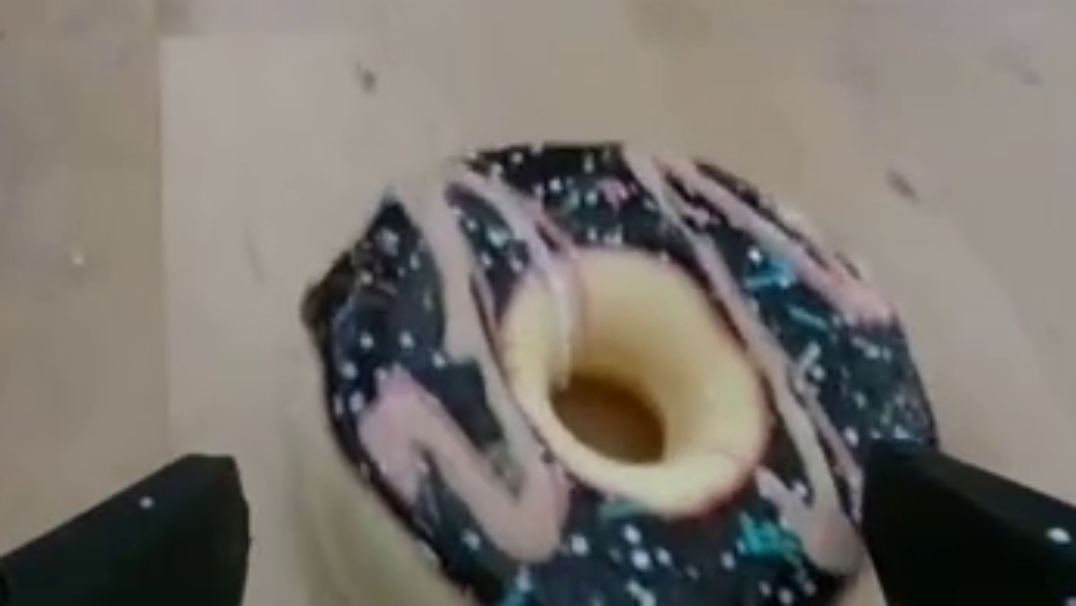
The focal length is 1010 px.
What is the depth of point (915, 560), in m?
0.096
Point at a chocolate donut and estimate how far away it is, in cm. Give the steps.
Position in the image: (573, 259)
Endpoints: (322, 279), (846, 585)
Size in the image = sqrt((846 - 322)^2 + (585 - 279)^2) = 607 px
Physical size: about 6.1 cm
Distance from the camera = focal length * physical size / size in the image = 1010 * 6.1 / 607 = 10.1 cm
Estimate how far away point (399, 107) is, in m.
0.164
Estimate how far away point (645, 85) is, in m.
0.175
